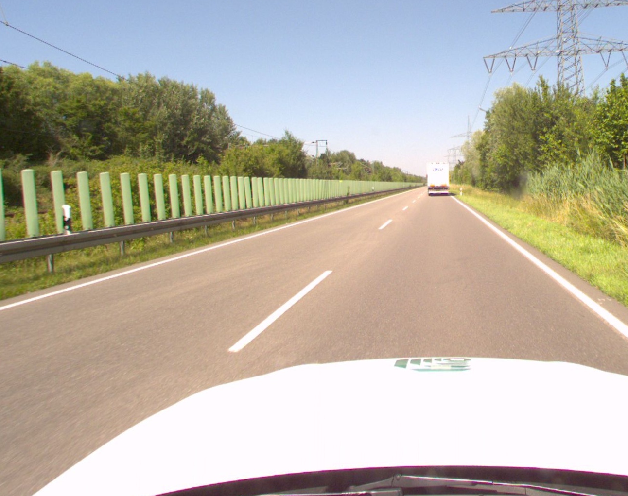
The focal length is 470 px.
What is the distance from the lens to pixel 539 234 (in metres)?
11.1

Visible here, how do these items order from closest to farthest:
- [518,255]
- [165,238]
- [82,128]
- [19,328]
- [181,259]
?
[19,328] → [518,255] → [181,259] → [165,238] → [82,128]

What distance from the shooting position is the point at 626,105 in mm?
14798

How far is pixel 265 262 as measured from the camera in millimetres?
10149

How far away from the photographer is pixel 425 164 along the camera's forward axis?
174 feet

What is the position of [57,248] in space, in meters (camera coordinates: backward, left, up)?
(-9.96, 4.43, 0.09)

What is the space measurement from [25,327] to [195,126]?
81702 mm

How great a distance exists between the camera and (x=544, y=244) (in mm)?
9538

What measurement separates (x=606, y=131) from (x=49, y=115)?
196ft

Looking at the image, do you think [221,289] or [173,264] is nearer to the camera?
[221,289]

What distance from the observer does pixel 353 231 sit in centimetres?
1538

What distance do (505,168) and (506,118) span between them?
27.7 feet

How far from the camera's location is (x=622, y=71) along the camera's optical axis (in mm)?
14984

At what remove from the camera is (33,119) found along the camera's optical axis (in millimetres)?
54351

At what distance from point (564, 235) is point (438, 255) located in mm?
3728

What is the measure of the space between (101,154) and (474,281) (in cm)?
6918

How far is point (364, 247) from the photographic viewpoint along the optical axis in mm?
11540

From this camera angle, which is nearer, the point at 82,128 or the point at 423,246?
the point at 423,246

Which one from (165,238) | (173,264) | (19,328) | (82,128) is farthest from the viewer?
(82,128)

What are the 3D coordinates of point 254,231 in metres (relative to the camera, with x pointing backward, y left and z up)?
(-17.73, 1.89, 0.64)

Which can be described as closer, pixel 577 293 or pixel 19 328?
pixel 577 293

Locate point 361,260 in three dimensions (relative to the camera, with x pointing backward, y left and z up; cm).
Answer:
(-951, -101, -23)

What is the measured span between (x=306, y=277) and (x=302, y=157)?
29.4 meters
